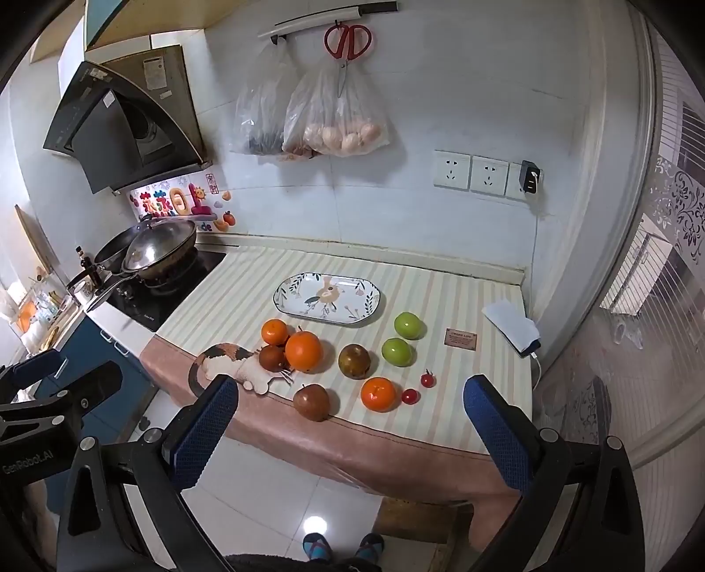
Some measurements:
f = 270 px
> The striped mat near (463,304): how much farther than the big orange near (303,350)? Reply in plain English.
Roughly 12.4 cm farther from the camera.
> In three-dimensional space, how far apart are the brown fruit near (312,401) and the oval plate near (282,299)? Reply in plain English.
roughly 32.8 cm
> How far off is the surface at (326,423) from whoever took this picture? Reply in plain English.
Close to 47.2 cm.
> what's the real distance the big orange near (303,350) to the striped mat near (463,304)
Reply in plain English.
About 41.0 cm.
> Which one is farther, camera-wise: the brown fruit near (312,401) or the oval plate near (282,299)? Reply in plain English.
The oval plate, it's more distant.
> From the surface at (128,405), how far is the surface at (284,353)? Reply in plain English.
About 143.1 cm, straight-line.
